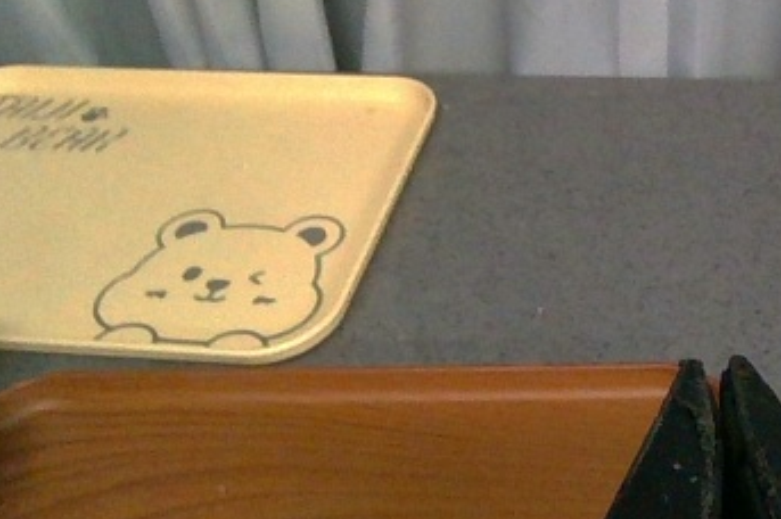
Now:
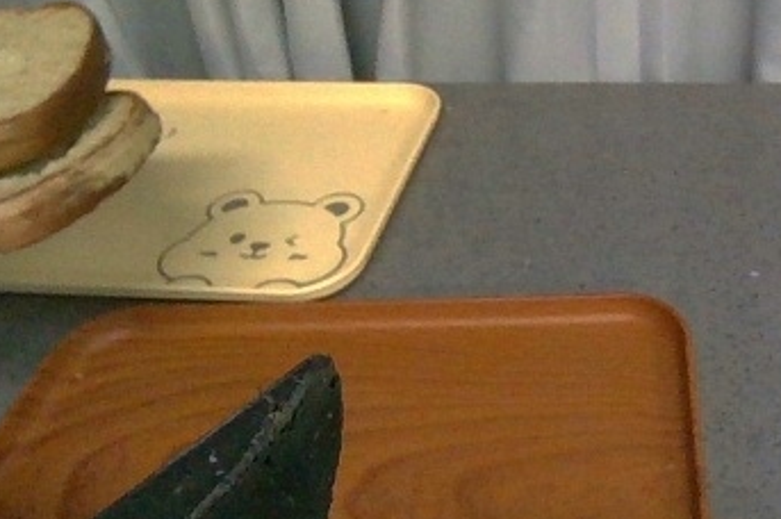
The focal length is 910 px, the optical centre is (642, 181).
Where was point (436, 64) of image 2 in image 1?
[431, 51]
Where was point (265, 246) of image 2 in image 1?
[224, 286]
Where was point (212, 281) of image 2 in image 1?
[159, 332]
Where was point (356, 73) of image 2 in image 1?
[340, 62]
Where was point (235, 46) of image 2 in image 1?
[197, 28]
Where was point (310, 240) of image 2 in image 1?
[279, 277]
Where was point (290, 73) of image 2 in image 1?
[261, 61]
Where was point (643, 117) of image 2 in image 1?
[672, 121]
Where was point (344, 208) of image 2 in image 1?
[321, 235]
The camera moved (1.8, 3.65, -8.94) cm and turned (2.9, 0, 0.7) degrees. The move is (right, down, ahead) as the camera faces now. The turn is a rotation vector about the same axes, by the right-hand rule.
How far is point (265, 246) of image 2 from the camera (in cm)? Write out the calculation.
In image 1: (224, 286)
Lens distortion: small
With the camera's turn undone = (224, 286) rotated by (-2.9, 0, -0.7) degrees = (223, 338)
Parallax in y = 338 - 246 = 92 px
Pixels from centre = 338 - 181 = 157 px
Depth = (focal length * move down - pixels from centre * move ahead) / parallax = (910 * 3.65 - 157 * (-8.94)) / 92 = (3321.5 - (-1403.58)) / 92 = 4725.08 / 92 = 51.4 cm
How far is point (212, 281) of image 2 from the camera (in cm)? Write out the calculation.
In image 1: (159, 332)
Lens distortion: small
With the camera's turn undone = (159, 332) rotated by (-2.9, 0, -0.7) degrees = (156, 386)
Parallax in y = 386 - 281 = 105 px
Pixels from centre = 386 - 181 = 205 px
Depth = (focal length * move down - pixels from centre * move ahead) / parallax = (910 * 3.65 - 205 * (-8.94)) / 105 = (3321.5 - (-1832.7)) / 105 = 5154.2 / 105 = 49.1 cm
